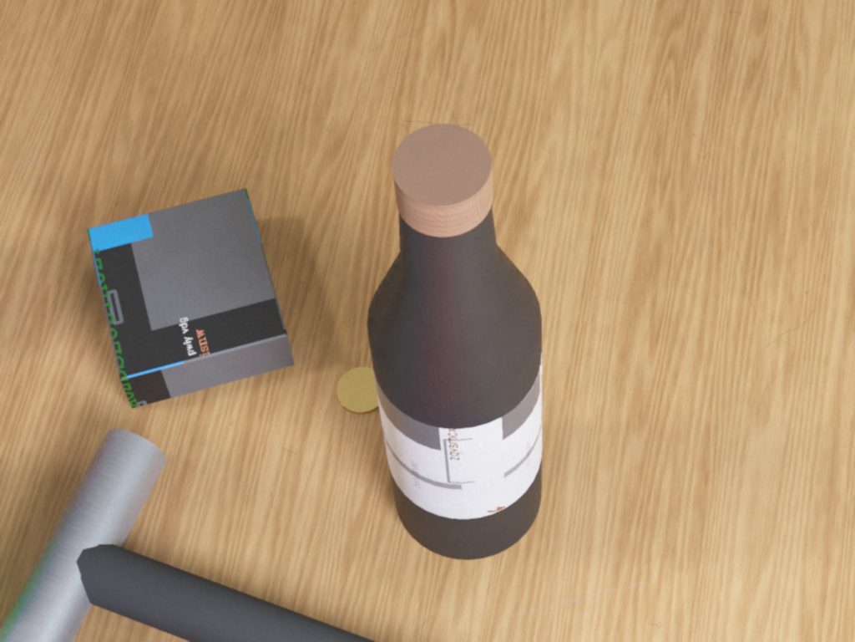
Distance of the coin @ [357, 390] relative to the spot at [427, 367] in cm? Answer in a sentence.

Measured point to point, the spot at [427, 367] and the coin @ [357, 390] are 17 cm apart.

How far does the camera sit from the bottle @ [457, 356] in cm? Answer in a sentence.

The range from the camera to the bottle @ [457, 356] is 61 cm.

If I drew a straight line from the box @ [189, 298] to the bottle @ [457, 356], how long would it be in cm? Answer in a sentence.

Taking depth into account, the box @ [189, 298] and the bottle @ [457, 356] are 20 cm apart.

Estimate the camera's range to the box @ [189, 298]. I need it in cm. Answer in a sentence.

The distance from the camera to the box @ [189, 298] is 78 cm.

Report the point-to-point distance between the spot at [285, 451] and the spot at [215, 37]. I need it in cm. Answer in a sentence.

distance from the spot at [285, 451] to the spot at [215, 37] is roughly 22 cm

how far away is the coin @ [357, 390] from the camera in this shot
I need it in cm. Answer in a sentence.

Measured from the camera, the coin @ [357, 390] is 78 cm away.

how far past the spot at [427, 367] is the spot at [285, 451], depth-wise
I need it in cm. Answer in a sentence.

Depth-wise, the spot at [285, 451] exceeds the spot at [427, 367] by 15 cm.

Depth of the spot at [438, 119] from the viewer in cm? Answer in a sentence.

In camera coordinates, the spot at [438, 119] has a depth of 86 cm.

